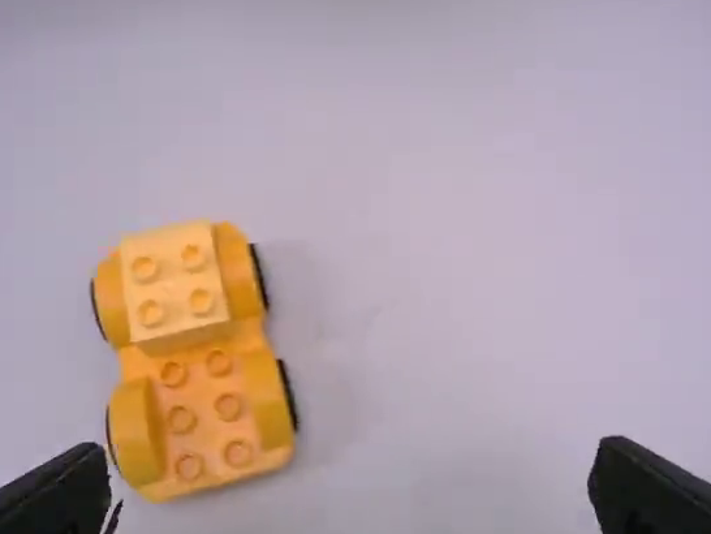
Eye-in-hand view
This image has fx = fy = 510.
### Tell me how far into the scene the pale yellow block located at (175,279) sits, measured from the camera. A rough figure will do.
17 cm.

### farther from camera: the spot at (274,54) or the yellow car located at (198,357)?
The spot at (274,54).

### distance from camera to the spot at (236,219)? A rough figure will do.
22 cm.

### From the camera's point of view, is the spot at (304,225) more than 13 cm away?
Yep.

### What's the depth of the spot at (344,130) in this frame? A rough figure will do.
25 cm.

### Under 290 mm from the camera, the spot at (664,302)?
Yep.

